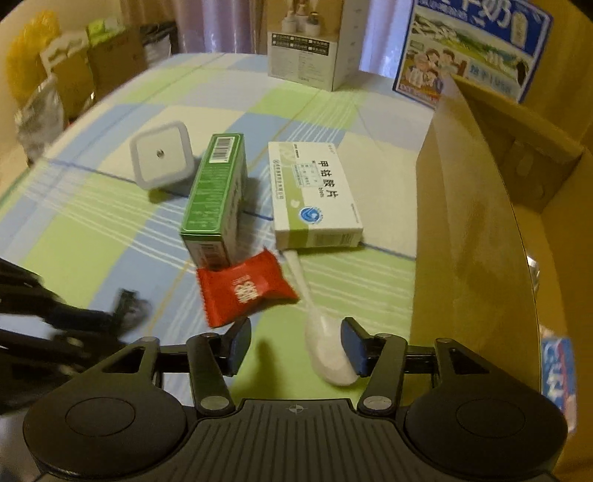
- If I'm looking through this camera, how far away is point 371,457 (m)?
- 0.041 meters
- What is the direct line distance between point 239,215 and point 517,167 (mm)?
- 327 millimeters
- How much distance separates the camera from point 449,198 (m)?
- 0.173 meters
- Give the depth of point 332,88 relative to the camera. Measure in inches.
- 15.9 inches
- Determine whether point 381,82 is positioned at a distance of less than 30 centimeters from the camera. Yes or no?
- No
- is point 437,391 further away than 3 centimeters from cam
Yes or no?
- Yes
